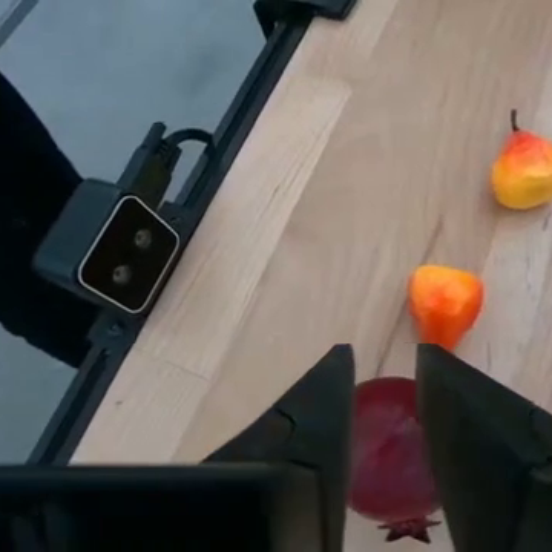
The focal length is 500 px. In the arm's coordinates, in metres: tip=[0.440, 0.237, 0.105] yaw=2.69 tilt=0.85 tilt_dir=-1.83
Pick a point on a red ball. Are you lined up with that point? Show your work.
Red ball: pixel (390, 445)
Where the gripper would land if lowered vertically: (405, 414)
Offset right in the image ≈ -0.005 m
Offset up in the image ≈ -0.009 m
Image right, in the arm's axes = (cos(yaw), sin(yaw)) = (cos(2.69), sin(2.69)) = (-0.900, 0.436)
Image up, in the arm's axes = (-sin(yaw), cos(yaw)) = (-0.436, -0.900)
Move = offset right * image right + offset up * image up = -0.005 * (-0.900, 0.436) + (-0.009) * (-0.436, -0.900) = (0.008, 0.006) m
New position = tip + move = (0.440, 0.237) + (0.008, 0.006) = (0.448, 0.243) m
Distance to move = sqrt(0.008^2 + 0.006^2) = 0.010 m
Lined up (within 0.02 m)? 0.010 < 0.02, so yes
